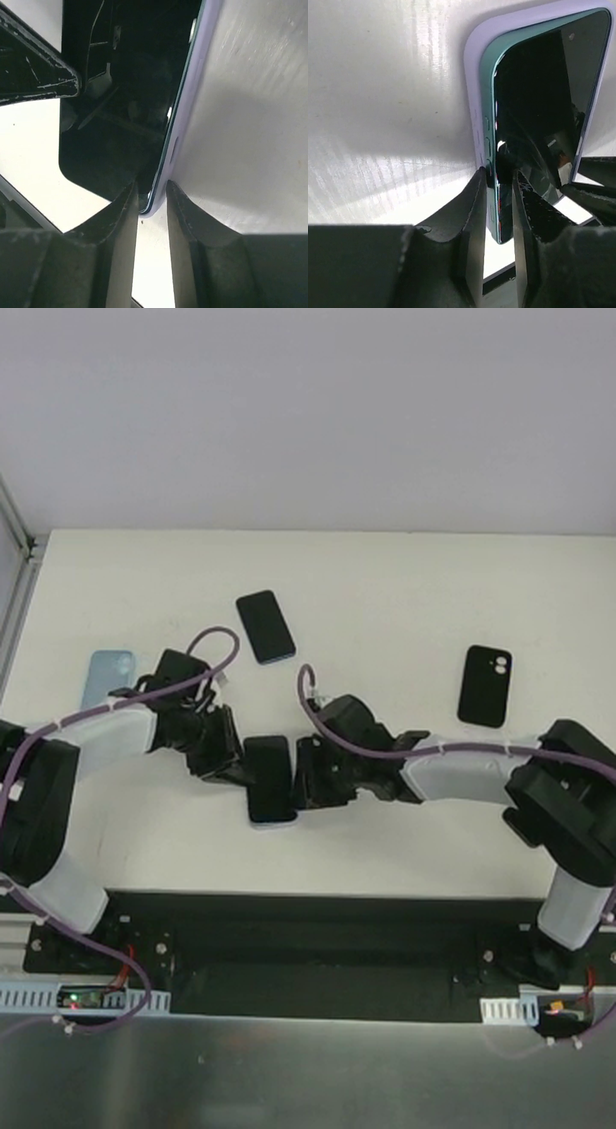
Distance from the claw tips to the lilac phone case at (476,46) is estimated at 3 inches.
